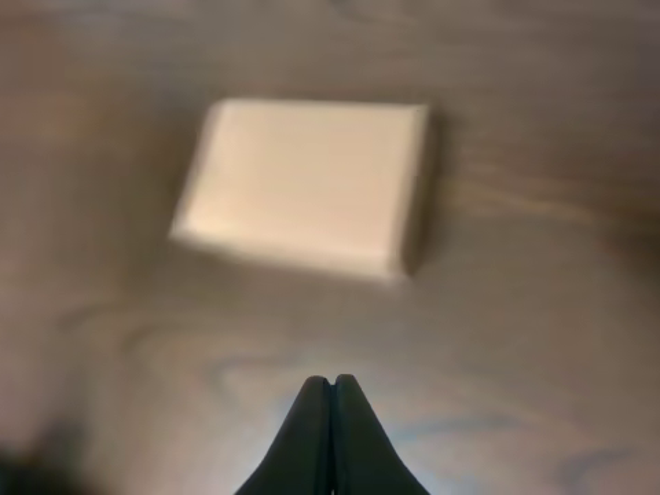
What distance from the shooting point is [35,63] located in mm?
703

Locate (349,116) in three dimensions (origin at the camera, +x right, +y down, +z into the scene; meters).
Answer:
(0.017, -0.114, 0.388)

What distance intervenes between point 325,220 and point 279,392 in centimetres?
18.6

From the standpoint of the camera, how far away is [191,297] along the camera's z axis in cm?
49.7

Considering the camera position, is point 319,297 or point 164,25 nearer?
point 319,297

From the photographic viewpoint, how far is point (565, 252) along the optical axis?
404 mm

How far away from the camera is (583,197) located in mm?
413

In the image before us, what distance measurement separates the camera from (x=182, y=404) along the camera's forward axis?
462 millimetres

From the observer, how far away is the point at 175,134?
57.5cm

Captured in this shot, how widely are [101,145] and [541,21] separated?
567mm

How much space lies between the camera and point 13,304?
56.7 centimetres

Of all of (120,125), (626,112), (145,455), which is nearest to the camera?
(626,112)

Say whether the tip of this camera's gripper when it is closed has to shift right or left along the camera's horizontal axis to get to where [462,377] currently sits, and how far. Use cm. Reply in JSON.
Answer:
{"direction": "right", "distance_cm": 11.9}

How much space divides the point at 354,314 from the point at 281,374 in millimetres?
94

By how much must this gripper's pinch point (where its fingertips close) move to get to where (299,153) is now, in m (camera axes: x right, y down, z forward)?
(-0.026, -0.117, 0.295)

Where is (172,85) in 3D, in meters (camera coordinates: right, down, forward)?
(-0.215, -0.220, 0.602)

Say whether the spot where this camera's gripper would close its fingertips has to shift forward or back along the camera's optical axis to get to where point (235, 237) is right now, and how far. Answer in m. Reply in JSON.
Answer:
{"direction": "forward", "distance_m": 0.299}

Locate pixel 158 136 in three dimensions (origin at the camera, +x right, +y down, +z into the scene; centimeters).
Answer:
(-22.5, -14.6, 58.2)

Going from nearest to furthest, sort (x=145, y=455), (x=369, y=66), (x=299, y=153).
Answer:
(x=299, y=153), (x=145, y=455), (x=369, y=66)

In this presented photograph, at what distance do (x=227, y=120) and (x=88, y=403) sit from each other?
0.350 m

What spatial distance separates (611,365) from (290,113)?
348 millimetres

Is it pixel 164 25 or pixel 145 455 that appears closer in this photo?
pixel 145 455

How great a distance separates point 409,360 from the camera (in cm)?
41.4

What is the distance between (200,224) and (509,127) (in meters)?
0.320

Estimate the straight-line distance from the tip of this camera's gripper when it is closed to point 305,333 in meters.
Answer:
0.358

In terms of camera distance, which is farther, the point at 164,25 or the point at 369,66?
the point at 164,25

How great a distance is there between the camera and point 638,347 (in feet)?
1.205
